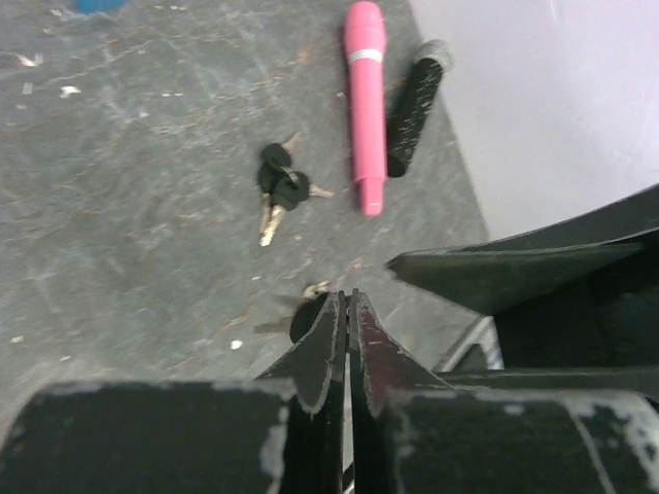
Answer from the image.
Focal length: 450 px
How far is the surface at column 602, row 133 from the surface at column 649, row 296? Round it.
~50cm
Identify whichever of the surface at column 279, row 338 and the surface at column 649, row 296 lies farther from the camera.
The surface at column 279, row 338, by depth.
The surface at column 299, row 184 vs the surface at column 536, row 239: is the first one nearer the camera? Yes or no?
no
